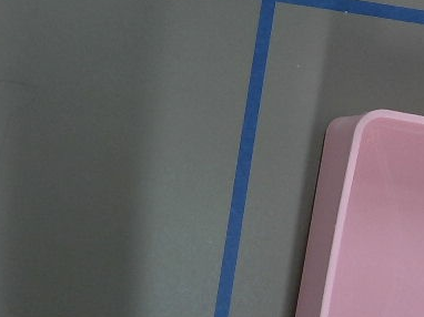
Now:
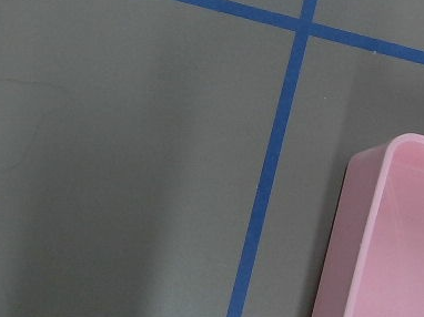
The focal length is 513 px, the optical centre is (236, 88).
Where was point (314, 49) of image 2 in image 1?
[283, 16]
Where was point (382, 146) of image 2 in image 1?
[354, 121]
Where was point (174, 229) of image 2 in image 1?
[158, 213]
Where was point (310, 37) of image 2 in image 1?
[277, 3]
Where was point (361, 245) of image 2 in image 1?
[335, 225]
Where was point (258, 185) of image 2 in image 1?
[237, 161]
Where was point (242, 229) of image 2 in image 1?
[225, 206]
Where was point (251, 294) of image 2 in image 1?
[240, 266]
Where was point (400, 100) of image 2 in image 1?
[375, 60]
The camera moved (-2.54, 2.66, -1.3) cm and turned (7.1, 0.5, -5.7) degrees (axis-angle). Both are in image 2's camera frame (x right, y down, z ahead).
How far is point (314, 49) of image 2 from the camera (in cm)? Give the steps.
Same point in image 1: (283, 16)
Lens distortion: small
Without the rotation = (283, 16) rotated by (-7.1, -0.5, 5.7) degrees = (282, 85)
Disparity in y = 85 - 49 = 36 px
Pixels from centre = 85 - 88 = -3 px
Depth = (focal length * move down - pixels from centre * move ahead) / disparity = (513 * 2.66 - (-3) * (-1.3)) / 36 = (1364.58 - 3.9) / 36 = 1360.68 / 36 = 37.8 cm
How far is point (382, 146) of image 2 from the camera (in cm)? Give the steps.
Same point in image 1: (354, 121)
Lens distortion: small
Without the rotation = (354, 121) rotated by (-7.1, -0.5, 5.7) degrees = (344, 197)
Disparity in y = 197 - 146 = 51 px
Pixels from centre = 197 - 88 = 109 px
Depth = (focal length * move down - pixels from centre * move ahead) / disparity = (513 * 2.66 - 109 * (-1.3)) / 51 = (1364.58 - (-141.7)) / 51 = 1506.28 / 51 = 29.5 cm
